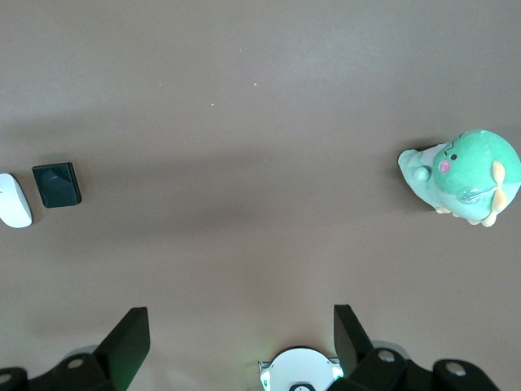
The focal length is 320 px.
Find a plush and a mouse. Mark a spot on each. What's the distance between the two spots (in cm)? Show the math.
Plush: at (467, 177), depth ≈ 41.1 cm
Mouse: at (15, 212), depth ≈ 62.9 cm
Offset in the image plane ≈ 77.1 cm
Depth offset = 62.9 - 41.1 = 21.8 cm
Straight-line distance = sqrt(offset in the image plane^2 + depth offset^2) = sqrt(77.1^2 + 21.8^2) = 80.1 cm
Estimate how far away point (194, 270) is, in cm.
66.3
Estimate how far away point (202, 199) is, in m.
0.62
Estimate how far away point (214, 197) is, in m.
0.61
